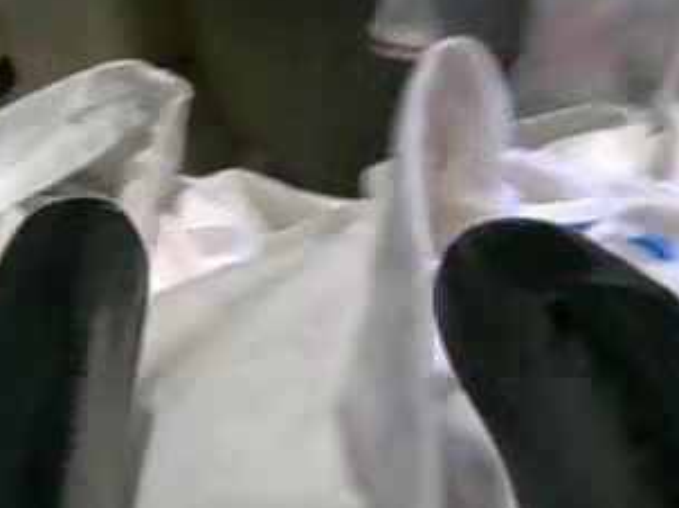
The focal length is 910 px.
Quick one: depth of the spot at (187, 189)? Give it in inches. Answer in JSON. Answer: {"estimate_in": 10.0}
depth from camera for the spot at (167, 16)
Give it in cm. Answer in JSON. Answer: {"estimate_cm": 86.4}
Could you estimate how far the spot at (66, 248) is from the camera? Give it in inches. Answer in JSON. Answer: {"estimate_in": 3.3}
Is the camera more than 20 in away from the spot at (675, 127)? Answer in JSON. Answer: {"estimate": false}
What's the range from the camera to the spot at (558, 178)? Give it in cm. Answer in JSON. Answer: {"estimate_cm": 19.9}
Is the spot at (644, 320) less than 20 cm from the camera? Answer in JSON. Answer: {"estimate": true}
